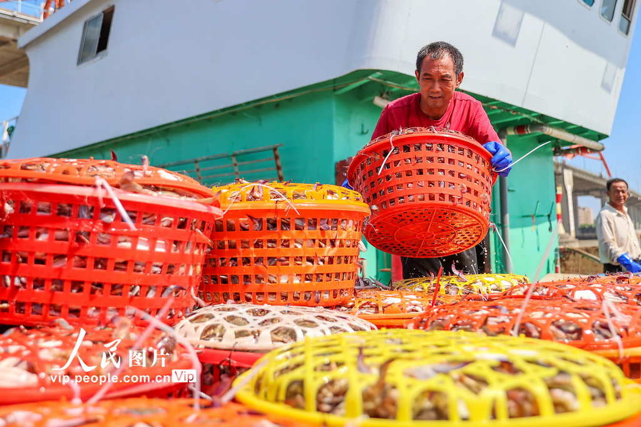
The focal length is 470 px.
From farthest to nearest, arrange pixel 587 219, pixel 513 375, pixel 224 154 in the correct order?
1. pixel 587 219
2. pixel 224 154
3. pixel 513 375

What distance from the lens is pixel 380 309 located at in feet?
5.15

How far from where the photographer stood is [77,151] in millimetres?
8609

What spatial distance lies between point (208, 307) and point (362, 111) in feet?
15.4

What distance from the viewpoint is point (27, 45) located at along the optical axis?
9812 mm

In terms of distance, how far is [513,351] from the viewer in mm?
735

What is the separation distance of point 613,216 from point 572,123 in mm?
2452

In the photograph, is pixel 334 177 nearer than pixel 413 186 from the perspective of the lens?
No

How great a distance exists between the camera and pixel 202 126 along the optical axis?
22.4 ft

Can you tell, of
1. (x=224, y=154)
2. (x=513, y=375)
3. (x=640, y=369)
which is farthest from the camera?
(x=224, y=154)

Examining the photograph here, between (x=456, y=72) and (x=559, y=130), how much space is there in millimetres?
5519

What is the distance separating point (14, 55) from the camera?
1152cm

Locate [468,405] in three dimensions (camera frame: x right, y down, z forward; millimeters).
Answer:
(187, 243, 587)

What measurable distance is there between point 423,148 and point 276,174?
4.19 m

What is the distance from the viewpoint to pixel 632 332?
1.00 m

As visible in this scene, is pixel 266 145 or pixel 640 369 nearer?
pixel 640 369

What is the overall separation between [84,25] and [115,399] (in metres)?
9.59

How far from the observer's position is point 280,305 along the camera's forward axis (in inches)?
55.6

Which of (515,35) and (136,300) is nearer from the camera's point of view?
(136,300)

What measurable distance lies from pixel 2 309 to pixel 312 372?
0.80m

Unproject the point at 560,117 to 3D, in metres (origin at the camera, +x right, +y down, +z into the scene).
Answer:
(3.45, -1.38, 6.68)

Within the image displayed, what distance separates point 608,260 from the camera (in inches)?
189

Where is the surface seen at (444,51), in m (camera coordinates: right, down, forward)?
(0.58, -0.76, 2.19)
